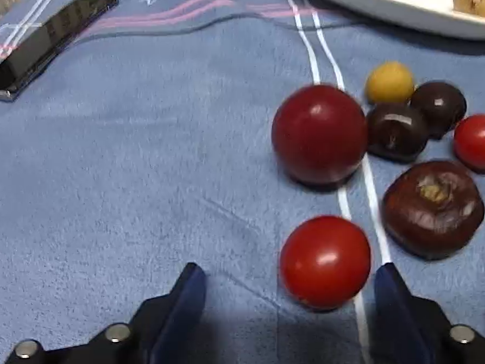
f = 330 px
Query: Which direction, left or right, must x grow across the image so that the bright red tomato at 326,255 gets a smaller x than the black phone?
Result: Left.
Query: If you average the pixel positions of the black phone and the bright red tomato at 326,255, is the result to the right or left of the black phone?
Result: Right.
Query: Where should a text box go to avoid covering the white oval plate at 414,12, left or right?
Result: Left.
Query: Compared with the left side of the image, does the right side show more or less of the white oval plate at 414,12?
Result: More.
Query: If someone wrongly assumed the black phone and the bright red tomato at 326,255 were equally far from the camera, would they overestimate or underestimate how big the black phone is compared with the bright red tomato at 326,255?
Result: Underestimate.
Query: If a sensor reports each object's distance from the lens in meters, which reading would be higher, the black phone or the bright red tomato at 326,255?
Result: The black phone.
